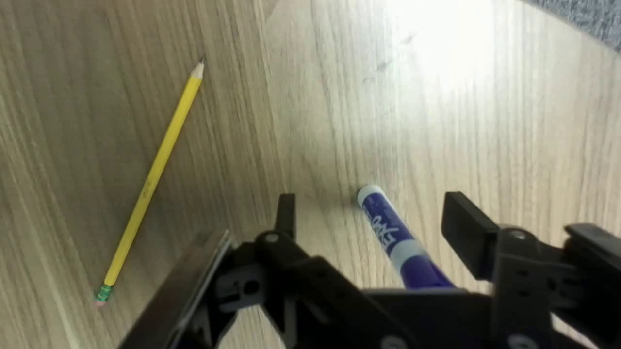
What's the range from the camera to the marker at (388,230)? about 7.0in
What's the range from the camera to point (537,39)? about 8.5in
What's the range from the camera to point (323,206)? about 9.7in
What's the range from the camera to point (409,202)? about 9.7in
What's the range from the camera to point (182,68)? about 8.5in
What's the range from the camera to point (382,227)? about 7.2in
